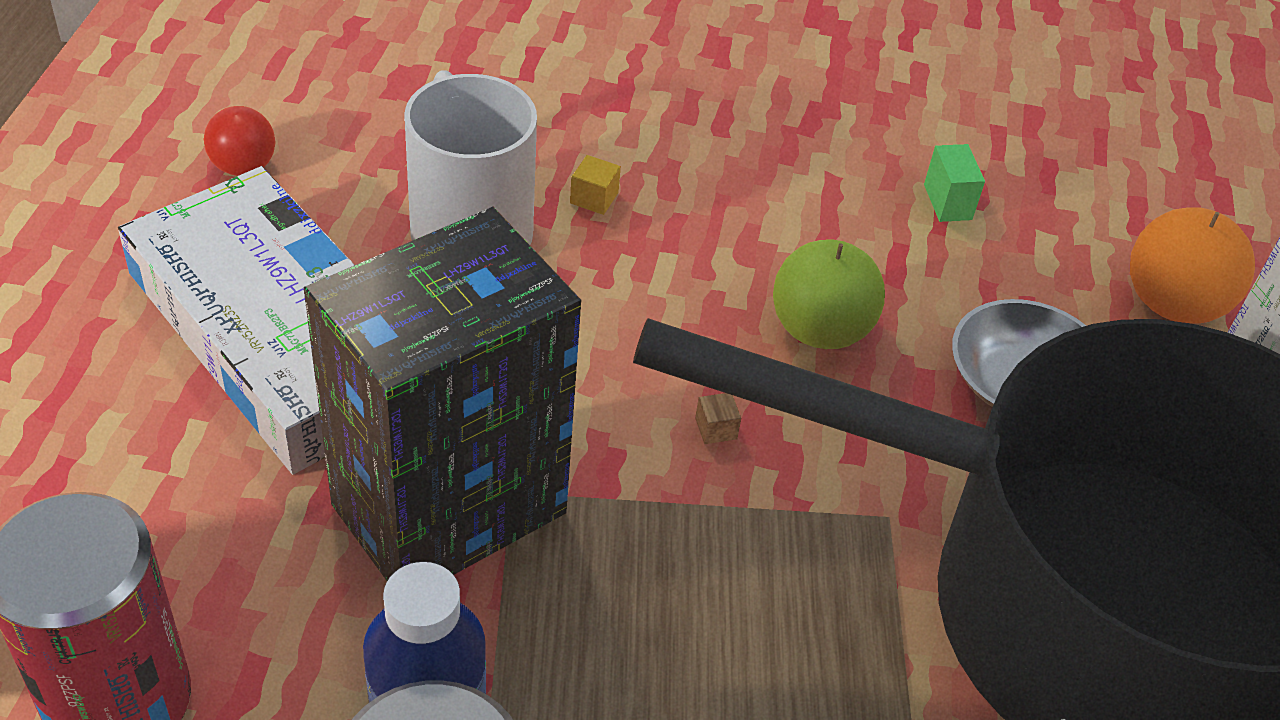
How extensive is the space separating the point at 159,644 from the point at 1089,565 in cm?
46.4

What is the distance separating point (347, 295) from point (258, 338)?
164 mm

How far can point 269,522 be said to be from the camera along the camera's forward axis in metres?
0.767

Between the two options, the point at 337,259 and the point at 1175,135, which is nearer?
the point at 337,259

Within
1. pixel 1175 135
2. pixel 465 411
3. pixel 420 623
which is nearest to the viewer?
pixel 420 623

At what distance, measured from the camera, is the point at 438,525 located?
712mm

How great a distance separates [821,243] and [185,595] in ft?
1.289

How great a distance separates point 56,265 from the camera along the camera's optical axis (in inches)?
34.41

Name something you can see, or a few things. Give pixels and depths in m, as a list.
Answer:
- bottle [423,633]: 0.590 m
- block [718,418]: 0.811 m

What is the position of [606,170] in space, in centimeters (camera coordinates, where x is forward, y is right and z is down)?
(93.2, -2.1, -11.8)

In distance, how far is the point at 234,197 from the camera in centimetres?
86.7

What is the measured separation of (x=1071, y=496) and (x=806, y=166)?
0.293 metres

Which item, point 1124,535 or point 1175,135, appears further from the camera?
point 1175,135

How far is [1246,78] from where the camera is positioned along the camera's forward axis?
108.8 centimetres

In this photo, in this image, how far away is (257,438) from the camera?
80.2cm

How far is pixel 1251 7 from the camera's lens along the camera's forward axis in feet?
3.773

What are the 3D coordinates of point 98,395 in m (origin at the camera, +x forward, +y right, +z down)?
(0.813, -0.294, 0.019)

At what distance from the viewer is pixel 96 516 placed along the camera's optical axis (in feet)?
2.021
